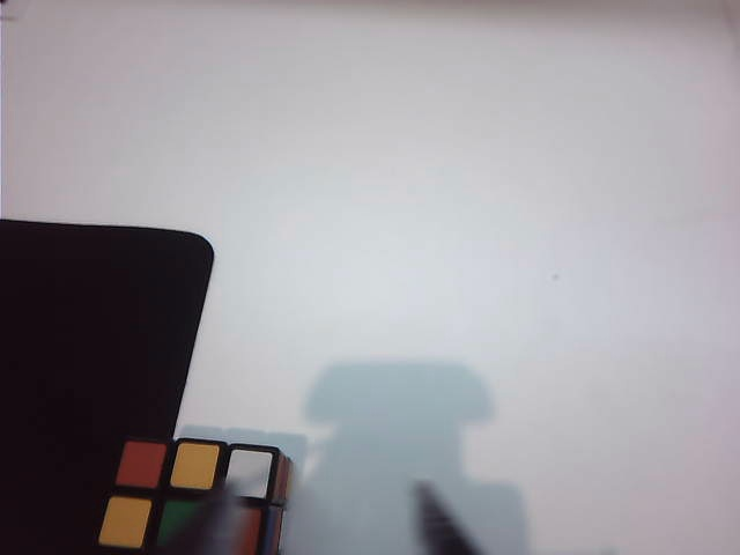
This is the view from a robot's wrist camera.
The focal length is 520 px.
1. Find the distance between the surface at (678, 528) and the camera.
24.4 cm
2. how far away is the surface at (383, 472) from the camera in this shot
25.0 cm
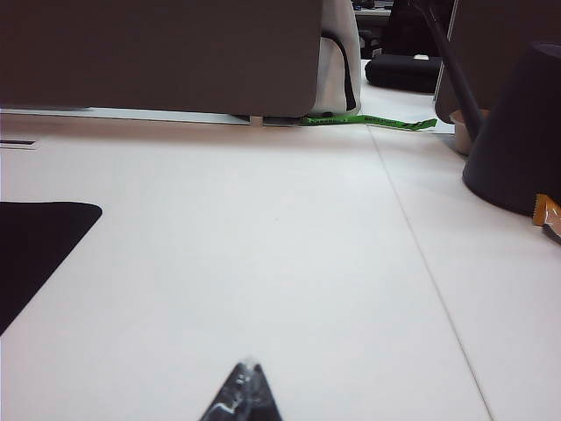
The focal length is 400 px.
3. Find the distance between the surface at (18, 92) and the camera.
68.3 cm
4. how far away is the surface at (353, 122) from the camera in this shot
74.8 cm
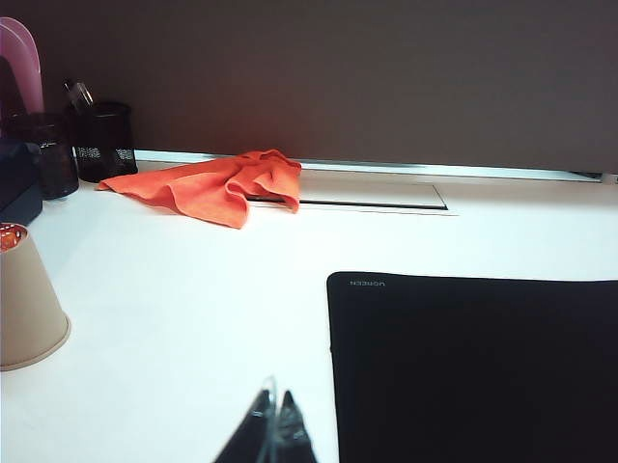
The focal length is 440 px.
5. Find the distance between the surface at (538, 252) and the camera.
53.3 cm
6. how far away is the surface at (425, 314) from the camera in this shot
41.0 cm
